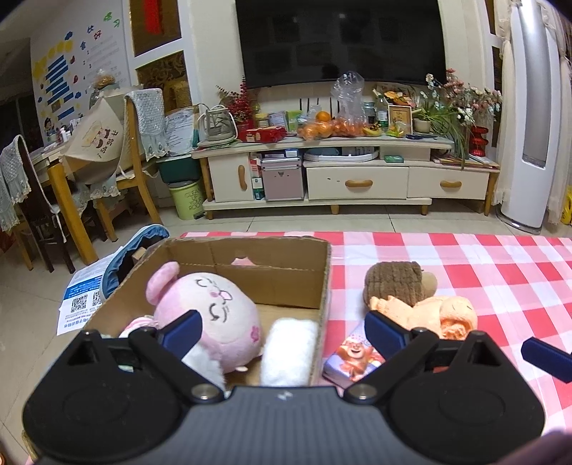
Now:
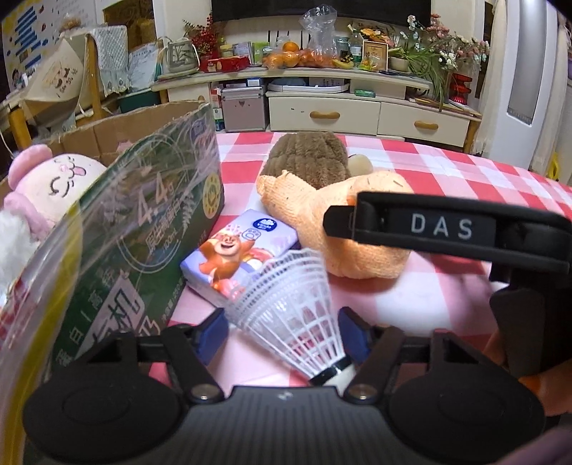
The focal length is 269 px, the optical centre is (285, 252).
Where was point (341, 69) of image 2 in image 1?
[371, 137]
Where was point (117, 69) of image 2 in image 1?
[155, 133]
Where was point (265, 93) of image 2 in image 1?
[303, 164]
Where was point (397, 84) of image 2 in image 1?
[422, 147]
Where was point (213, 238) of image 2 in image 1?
[344, 345]
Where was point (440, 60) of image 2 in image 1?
[459, 117]
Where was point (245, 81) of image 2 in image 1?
[283, 152]
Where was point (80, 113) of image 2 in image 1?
[121, 174]
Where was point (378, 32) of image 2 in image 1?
[400, 94]
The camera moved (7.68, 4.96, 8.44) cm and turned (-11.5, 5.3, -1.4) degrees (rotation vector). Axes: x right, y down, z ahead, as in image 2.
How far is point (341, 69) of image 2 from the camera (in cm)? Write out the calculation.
Match in image 1: (371, 137)
Lens distortion: too large to triangulate
Estimated depth ≈ 98.0 cm
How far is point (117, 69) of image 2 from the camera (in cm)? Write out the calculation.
Match in image 1: (155, 133)
Lens distortion: too large to triangulate
Estimated depth ≈ 91.5 cm
